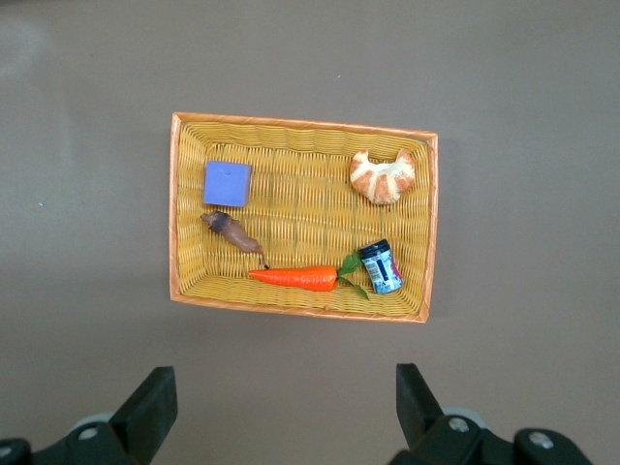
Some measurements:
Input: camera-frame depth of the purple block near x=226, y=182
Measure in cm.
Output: 54.9
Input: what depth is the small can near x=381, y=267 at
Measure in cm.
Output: 57.2
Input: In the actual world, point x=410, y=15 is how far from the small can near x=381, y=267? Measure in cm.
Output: 40.9
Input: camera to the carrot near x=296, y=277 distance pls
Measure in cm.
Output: 59.6
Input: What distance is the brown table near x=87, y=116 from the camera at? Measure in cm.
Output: 61.8
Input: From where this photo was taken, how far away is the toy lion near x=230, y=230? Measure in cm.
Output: 56.0
